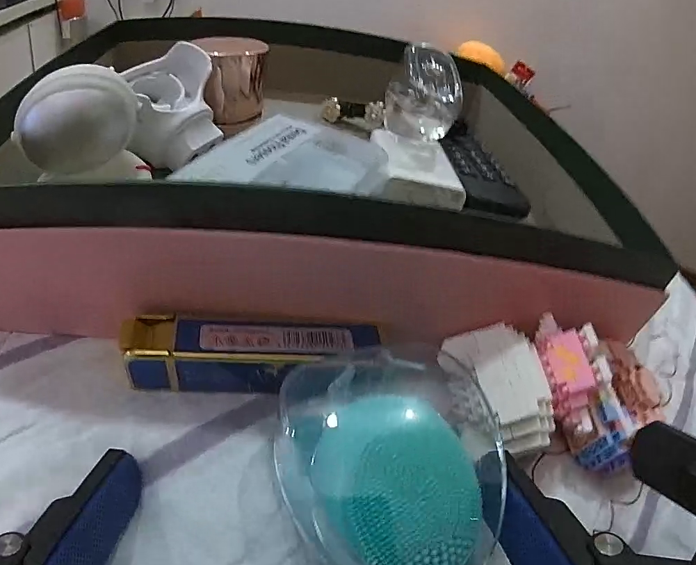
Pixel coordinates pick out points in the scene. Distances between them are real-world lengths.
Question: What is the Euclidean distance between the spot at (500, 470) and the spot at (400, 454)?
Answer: 2.8 cm

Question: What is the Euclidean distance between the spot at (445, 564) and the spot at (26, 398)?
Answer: 12.7 cm

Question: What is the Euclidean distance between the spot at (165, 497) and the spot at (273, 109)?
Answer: 24.5 cm

